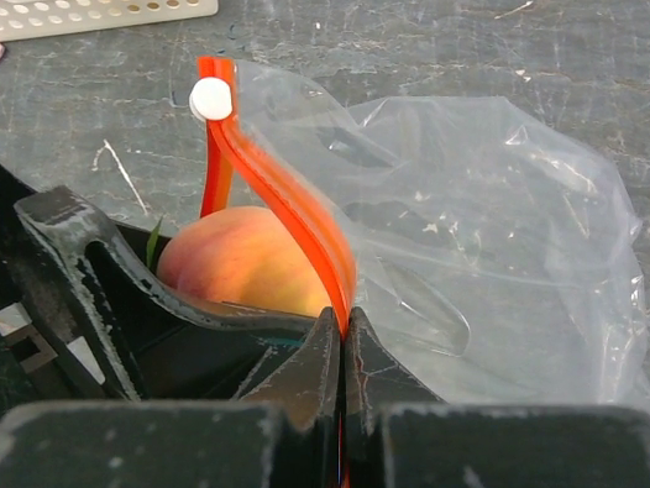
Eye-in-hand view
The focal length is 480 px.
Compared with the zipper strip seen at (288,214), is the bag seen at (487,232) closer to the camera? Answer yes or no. No
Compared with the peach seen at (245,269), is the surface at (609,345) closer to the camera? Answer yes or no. No
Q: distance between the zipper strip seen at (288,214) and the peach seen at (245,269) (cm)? 4.2 centimetres
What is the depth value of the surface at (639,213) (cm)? 34.4 centimetres
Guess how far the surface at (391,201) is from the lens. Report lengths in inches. 14.0 inches
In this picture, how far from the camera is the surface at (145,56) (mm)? 386 millimetres
